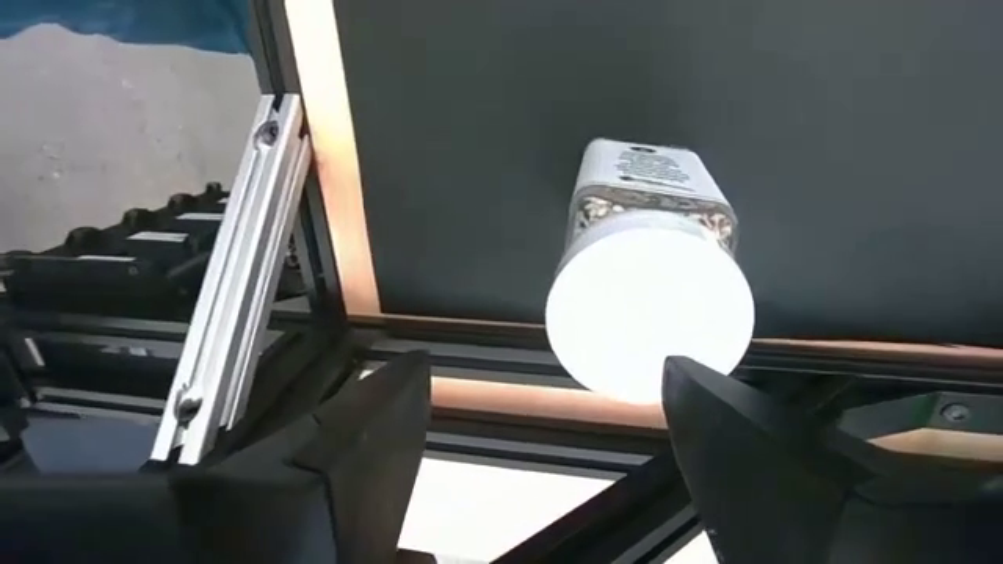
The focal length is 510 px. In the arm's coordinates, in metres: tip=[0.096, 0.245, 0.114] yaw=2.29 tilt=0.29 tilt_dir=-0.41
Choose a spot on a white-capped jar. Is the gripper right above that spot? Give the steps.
White-capped jar: at (649, 268)
Spot straight below the gripper: (557, 353)
Error right in the image ≈ 0.017 m
Error up in the image ≈ 0.021 m
Image right, in the arm's axes = (cos(yaw), sin(yaw)) = (cos(2.29), sin(2.29)) = (-0.659, 0.752)
Image up, in the arm's axes = (-sin(yaw), cos(yaw)) = (-0.752, -0.659)
Move = error right × image right + error up × image up = 0.017 × (-0.659, 0.752) + 0.021 × (-0.752, -0.659) = (-0.027, -0.001) m
New position = tip + move = (0.096, 0.245) + (-0.027, -0.001) = (0.069, 0.244) m
Length of the move = √((-0.027)² + (-0.001)²) = 0.027 m
Lined up (within 0.02 m)? 0.027 ≥ 0.02, so no
